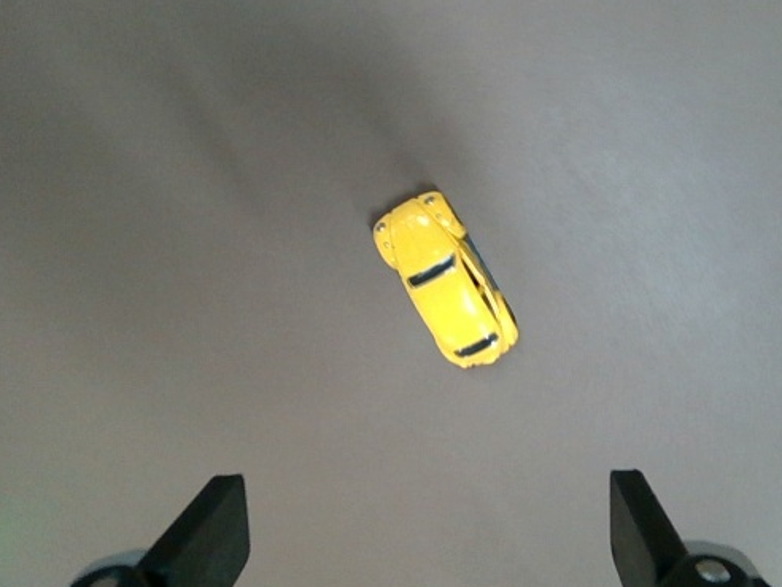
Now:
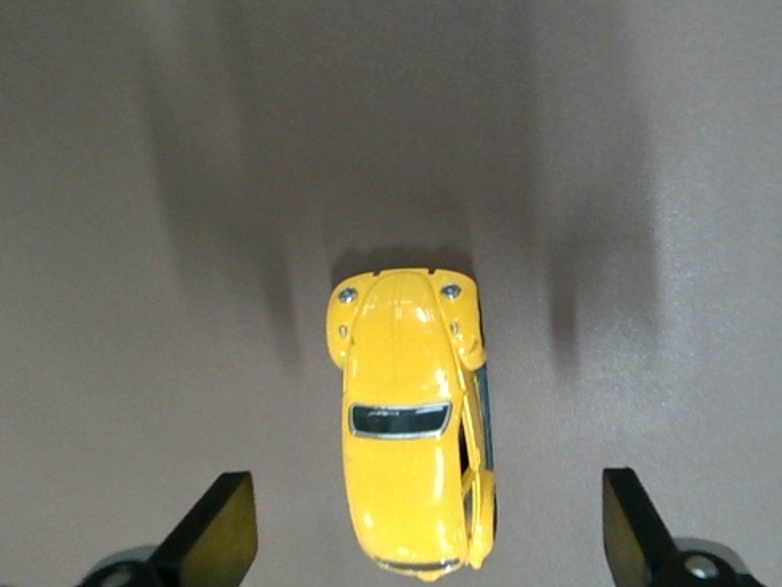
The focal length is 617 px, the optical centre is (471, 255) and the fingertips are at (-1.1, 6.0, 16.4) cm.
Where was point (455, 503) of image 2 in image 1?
[475, 295]
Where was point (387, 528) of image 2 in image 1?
[447, 323]
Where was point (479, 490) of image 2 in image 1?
[491, 295]
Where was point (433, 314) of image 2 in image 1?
[426, 217]
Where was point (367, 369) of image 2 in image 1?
[407, 257]
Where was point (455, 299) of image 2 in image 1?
[433, 203]
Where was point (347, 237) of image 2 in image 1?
[368, 202]
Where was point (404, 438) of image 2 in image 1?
[438, 277]
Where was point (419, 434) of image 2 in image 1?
[444, 273]
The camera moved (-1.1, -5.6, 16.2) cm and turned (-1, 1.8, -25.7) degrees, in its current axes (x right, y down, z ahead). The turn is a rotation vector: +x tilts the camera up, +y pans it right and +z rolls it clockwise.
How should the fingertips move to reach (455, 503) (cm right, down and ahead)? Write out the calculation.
In image 1: (475, 295)
Lens distortion: small
With the camera's turn undone = (475, 295) rotated by (1, -1.8, 25.7) degrees = (441, 278)
Disparity in y = 278 − 503 = -225 px
Pixels from centre = 278 − 255 = 23 px
Depth = (focal length × move down − pixels from centre × move ahead) ÷ disparity = (617 × (-5.6) − 23 × 16.2) ÷ (-225) = (-3455.2 − 372.6) ÷ (-225) = -3827.8 ÷ (-225) = 17.0 cm
Right of the camera = (x − centre x) × depth ÷ focal length = (455 − 471) × 17.0 ÷ 617 = -0.4 cm
Down from the camera = (y − centre y) × depth ÷ focal length = (503 − 255) × 17.0 ÷ 617 = 6.8 cm
From the fingertips = (right, down, depth) − fingertips = (-0.4, 6.8, 17.0) − (-1.1, 6.0, 16.4) = (0.7, 0.8, 0.6) cm
Between the fingers? maybe
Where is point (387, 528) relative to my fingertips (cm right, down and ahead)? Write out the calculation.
In image 1: (447, 323)
Lens distortion: small
With the camera's turn undone = (447, 323) rotated by (1, -1.8, 25.7) degrees = (403, 291)
Disparity in y = 291 − 528 = -237 px
Pixels from centre = 291 − 255 = 36 px
Depth = (focal length × move down − pixels from centre × move ahead) ÷ disparity = (617 × (-5.6) − 36 × 16.2) ÷ (-237) = (-3455.2 − 583.2) ÷ (-237) = -4038.4 ÷ (-237) = 17.0 cm
Right of the camera = (x − centre x) × depth ÷ focal length = (387 − 471) × 17.0 ÷ 617 = -2.3 cm
Down from the camera = (y − centre y) × depth ÷ focal length = (528 − 255) × 17.0 ÷ 617 = 7.5 cm
From the fingertips = (right, down, depth) − fingertips = (-2.3, 7.5, 17.0) − (-1.1, 6.0, 16.4) = (-1.2, 1.5, 0.6) cm
Between the fingers? maybe
